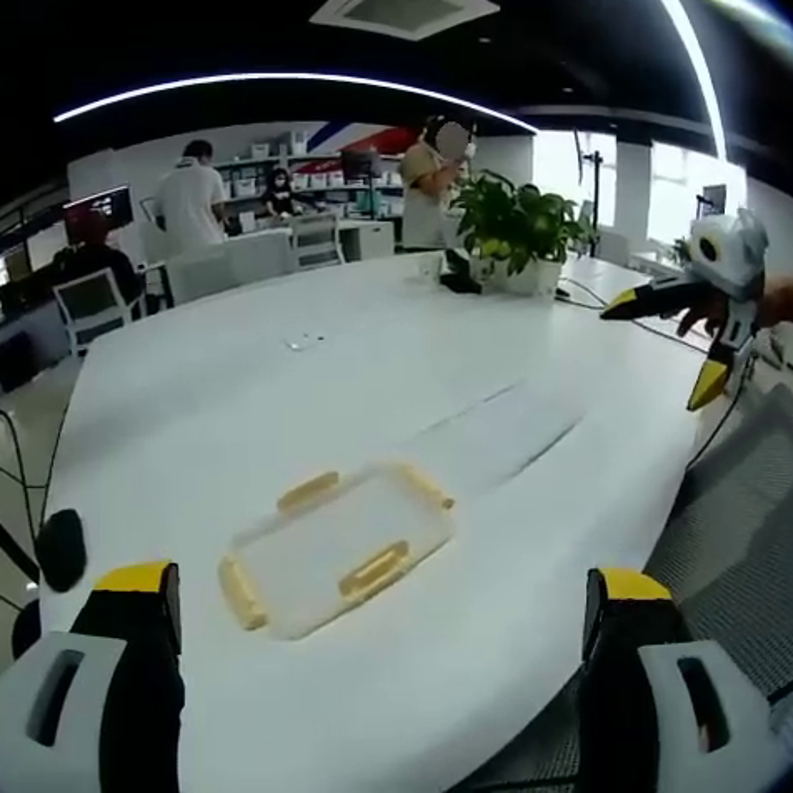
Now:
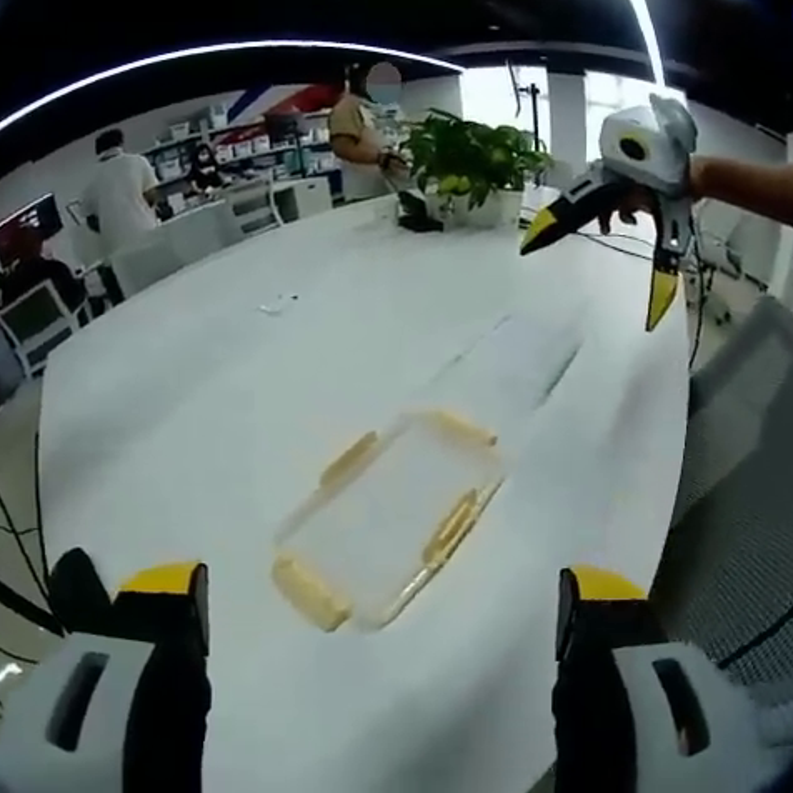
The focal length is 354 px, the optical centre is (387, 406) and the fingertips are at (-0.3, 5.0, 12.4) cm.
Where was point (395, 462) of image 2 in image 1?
[354, 504]
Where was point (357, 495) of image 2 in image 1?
[310, 525]
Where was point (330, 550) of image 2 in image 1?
[271, 564]
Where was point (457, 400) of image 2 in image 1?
[426, 459]
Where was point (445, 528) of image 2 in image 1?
[364, 569]
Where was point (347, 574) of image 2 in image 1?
[276, 588]
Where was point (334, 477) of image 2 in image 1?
[290, 504]
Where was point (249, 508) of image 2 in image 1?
[218, 514]
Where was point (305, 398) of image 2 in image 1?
[296, 432]
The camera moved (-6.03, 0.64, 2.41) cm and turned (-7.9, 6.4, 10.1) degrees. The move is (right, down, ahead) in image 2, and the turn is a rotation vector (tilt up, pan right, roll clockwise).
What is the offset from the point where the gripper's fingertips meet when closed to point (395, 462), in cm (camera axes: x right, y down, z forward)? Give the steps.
Match in image 1: (354, 504)
Lens distortion: small
Without the rotation = (354, 504) rotated by (7.9, -6.4, -10.1) degrees = (329, 462)
Shift in x = 329 - 395 = -66 px
Pixels from centre = 329 - 387 = -58 px
Depth = (focal length · move right - pixels from centre · move ahead) / shift = (354 · (-6.03) - (-58) · 2.41) / (-66) = (-2134.62 - (-139.78)) / (-66) = -1994.84 / (-66) = 30.2 cm
Right of the camera = (x - centre x) · depth / focal length = (395 - 387) · 30.2 / 354 = 0.7 cm
Down from the camera = (y - centre y) · depth / focal length = (462 - 406) · 30.2 / 354 = 4.8 cm
Offset = (right, down, depth) - fingertips = (0.7, 4.8, 30.2) - (-0.3, 5.0, 12.4) = (1.0, -0.2, 17.8) cm
Between the fingers? no
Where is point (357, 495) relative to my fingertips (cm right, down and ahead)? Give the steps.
Match in image 1: (310, 525)
Lens distortion: small
Without the rotation = (310, 525) rotated by (7.9, -6.4, -10.1) degrees = (289, 490)
Shift in x = 289 - 357 = -68 px
Pixels from centre = 289 - 387 = -98 px
Depth = (focal length · move right - pixels from centre · move ahead) / shift = (354 · (-6.03) - (-98) · 2.41) / (-68) = (-2134.62 - (-236.18)) / (-68) = -1898.44 / (-68) = 27.9 cm
Right of the camera ≈ -2.4 cm
Down from the camera ≈ 7.2 cm
Offset = (right, down, depth) - fingertips = (-2.4, 7.2, 27.9) - (-0.3, 5.0, 12.4) = (-2.1, 2.2, 15.5) cm
Between the fingers? no
